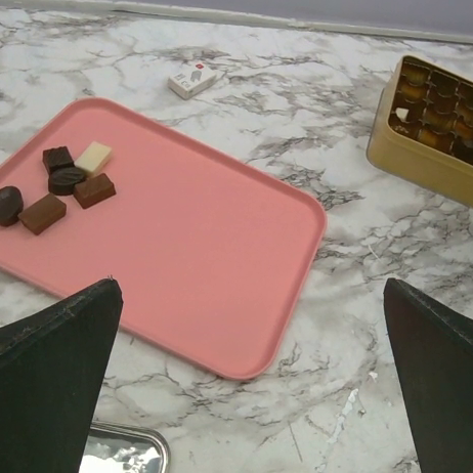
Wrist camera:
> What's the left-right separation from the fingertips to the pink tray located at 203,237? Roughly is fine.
left by 6 cm
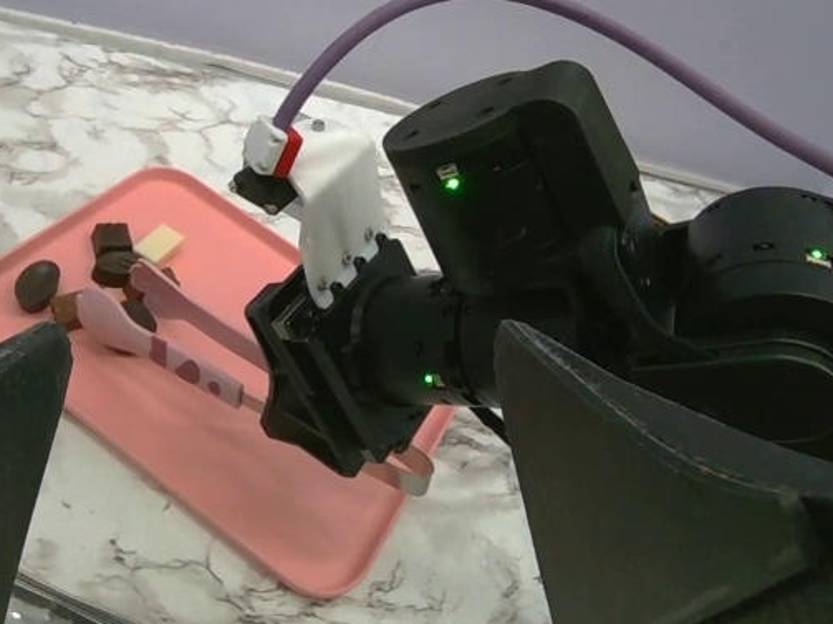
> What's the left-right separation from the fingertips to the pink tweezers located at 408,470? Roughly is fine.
right by 6 cm
